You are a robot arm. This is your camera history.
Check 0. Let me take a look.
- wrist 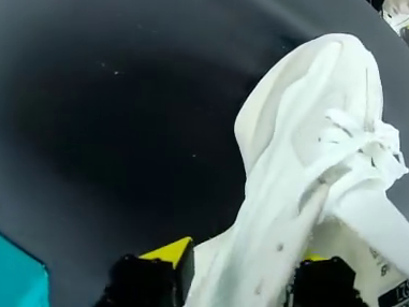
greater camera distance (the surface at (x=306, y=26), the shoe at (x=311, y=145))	The surface at (x=306, y=26).
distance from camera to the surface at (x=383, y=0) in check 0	53.5 centimeters.
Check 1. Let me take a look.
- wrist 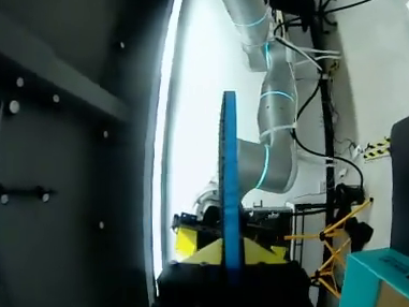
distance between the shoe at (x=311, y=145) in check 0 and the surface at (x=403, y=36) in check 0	195.9 centimeters.
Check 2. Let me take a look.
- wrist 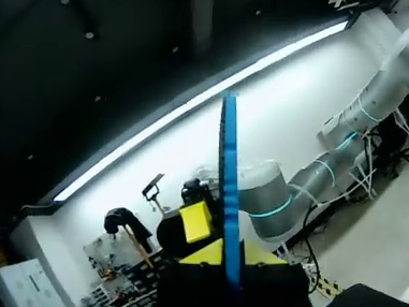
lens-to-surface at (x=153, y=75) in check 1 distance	319.8 centimeters.
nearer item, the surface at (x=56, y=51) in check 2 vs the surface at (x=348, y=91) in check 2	The surface at (x=56, y=51) in check 2.
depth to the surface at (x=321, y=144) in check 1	296.5 centimeters.
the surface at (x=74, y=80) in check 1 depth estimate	228.2 centimeters.
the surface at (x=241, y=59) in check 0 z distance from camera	16.4 centimeters.
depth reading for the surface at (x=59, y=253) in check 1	218.3 centimeters.
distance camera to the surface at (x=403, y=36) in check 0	104.5 centimeters.
